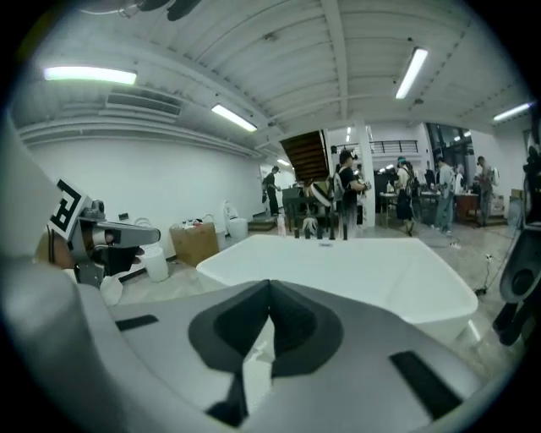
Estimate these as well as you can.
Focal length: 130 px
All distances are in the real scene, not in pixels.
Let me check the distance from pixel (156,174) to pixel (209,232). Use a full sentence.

The actual distance between pixel (156,174) and pixel (209,232) is close to 1.64 m.

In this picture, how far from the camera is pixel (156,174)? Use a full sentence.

The camera depth at pixel (156,174) is 1.97 m.

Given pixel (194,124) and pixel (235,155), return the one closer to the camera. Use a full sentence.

Of the two, pixel (194,124) and pixel (235,155), the one nearest the camera is pixel (194,124).

